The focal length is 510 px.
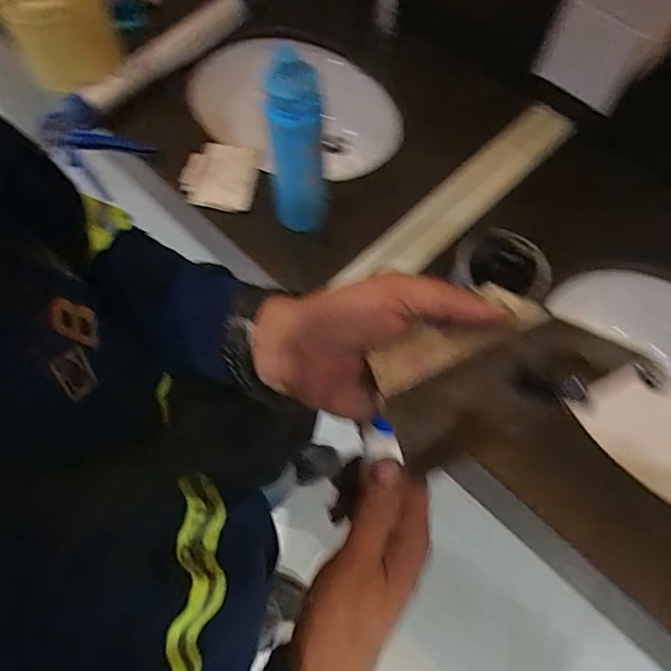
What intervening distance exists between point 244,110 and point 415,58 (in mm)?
402

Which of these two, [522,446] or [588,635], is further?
[588,635]

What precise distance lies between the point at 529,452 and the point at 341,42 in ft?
3.35

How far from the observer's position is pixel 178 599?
0.31 meters

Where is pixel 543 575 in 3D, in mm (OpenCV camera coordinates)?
(536, 619, 1315)

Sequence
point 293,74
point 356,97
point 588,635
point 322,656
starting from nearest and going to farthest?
point 322,656
point 293,74
point 356,97
point 588,635

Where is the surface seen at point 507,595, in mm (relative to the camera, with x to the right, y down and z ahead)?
(450, 679, 1332)

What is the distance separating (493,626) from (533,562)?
0.20 metres

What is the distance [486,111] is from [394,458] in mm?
1083

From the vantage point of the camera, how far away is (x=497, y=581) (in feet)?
4.42

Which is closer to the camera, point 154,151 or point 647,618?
point 647,618

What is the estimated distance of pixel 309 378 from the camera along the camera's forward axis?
0.29 metres

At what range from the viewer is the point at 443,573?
54.68 inches

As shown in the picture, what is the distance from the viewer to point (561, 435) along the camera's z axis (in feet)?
2.28

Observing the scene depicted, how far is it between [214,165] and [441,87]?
2.010 feet

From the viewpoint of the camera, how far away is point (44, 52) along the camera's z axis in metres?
0.81

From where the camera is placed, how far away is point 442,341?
265 mm

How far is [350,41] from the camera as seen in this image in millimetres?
1198

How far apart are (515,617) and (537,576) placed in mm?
120

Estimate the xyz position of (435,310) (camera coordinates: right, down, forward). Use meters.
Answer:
(0.052, -0.013, 0.264)

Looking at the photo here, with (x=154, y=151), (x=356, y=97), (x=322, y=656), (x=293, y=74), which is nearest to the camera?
(x=322, y=656)

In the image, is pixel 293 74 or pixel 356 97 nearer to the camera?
pixel 293 74

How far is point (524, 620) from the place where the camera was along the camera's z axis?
131.3 centimetres
